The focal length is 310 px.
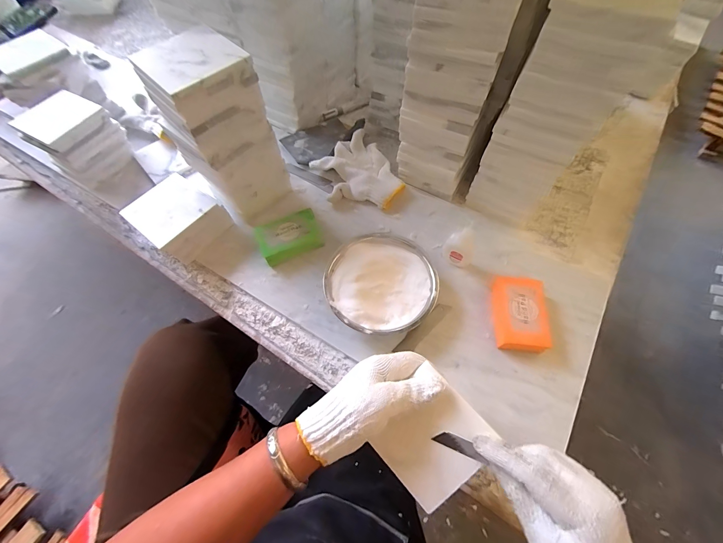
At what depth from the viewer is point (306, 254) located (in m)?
0.478

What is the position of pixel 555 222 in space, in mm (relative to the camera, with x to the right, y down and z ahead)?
(322, -82, 519)

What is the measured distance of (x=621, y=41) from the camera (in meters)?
0.278

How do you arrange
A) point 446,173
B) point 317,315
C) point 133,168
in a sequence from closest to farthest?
point 317,315, point 446,173, point 133,168

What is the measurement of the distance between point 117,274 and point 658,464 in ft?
7.426

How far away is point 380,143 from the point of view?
0.623m

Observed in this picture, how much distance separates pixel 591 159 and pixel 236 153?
0.623 meters

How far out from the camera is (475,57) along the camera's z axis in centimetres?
34.2

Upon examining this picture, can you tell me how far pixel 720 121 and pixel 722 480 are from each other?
190.5 cm

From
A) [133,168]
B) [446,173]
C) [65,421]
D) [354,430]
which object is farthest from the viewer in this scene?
[65,421]

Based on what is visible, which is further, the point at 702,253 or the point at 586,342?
the point at 702,253

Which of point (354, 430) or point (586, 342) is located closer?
point (354, 430)

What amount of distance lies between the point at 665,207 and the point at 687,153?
643 millimetres

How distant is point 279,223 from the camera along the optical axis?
479 mm

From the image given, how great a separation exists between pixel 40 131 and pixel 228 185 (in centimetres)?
41.7

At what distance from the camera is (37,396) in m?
1.196

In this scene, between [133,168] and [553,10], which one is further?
[133,168]

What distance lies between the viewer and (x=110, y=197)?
562 millimetres

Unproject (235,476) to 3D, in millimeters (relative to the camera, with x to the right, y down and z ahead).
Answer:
(-107, 173, 265)

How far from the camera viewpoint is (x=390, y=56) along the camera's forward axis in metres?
0.510

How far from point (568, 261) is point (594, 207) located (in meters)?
0.131

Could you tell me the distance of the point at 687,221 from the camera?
54.15 inches

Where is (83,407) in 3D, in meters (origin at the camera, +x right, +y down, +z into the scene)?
(-1.040, 0.508, 1.167)
